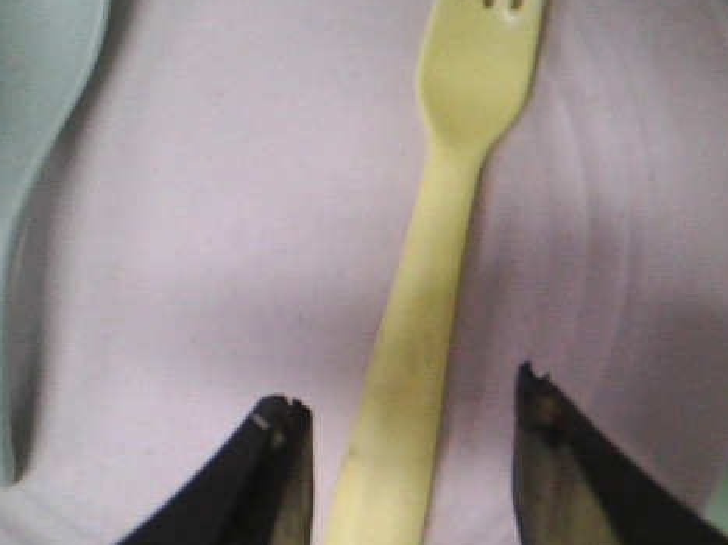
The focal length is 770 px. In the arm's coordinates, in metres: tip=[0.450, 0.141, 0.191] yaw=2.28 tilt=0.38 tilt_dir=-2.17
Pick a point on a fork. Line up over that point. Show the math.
Fork: pixel (484, 28)
Where the gripper would land: (437, 383)
Error right in the image ≈ 0.013 m
Error up in the image ≈ 0.076 m
Image right, in the arm's axes = (cos(yaw), sin(yaw)) = (cos(2.28), sin(2.28)) = (-0.651, 0.759)
Image up, in the arm's axes = (-sin(yaw), cos(yaw)) = (-0.759, -0.651)
Move = error right · image right + error up · image up = 0.013 · (-0.651, 0.759) + 0.076 · (-0.759, -0.651) = (-0.066, -0.040) m
New position = tip + move = (0.450, 0.141) + (-0.066, -0.040) = (0.384, 0.101) m
Length of the move = √((-0.066)² + (-0.040)²) = 0.077 m
Already lined up (within 0.02 m)? 0.077 ≥ 0.02, so no
